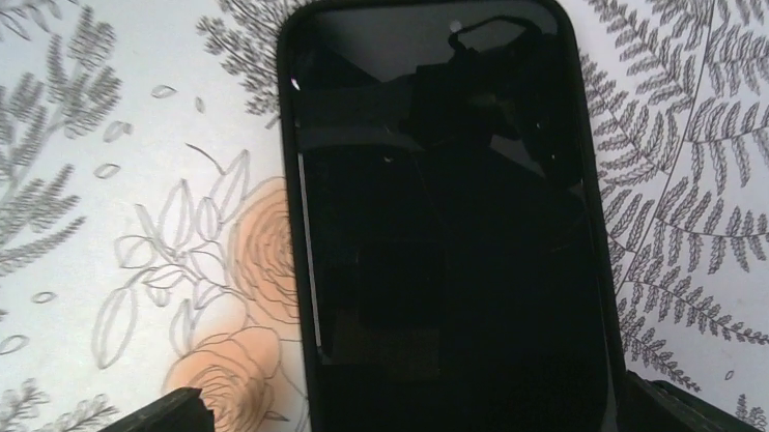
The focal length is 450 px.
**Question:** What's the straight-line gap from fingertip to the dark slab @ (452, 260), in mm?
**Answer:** Around 37 mm

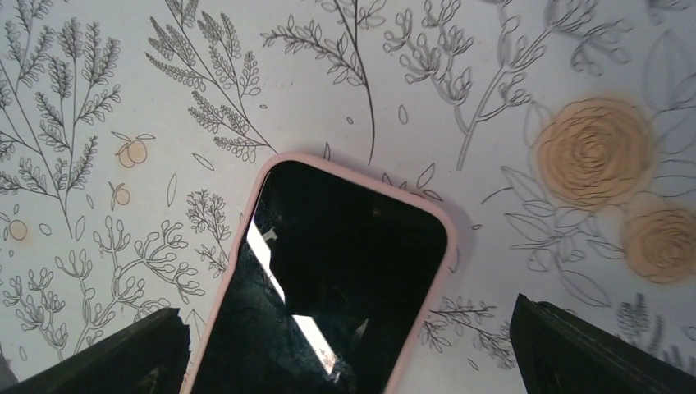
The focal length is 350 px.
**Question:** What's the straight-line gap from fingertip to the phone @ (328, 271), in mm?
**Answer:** Around 33 mm

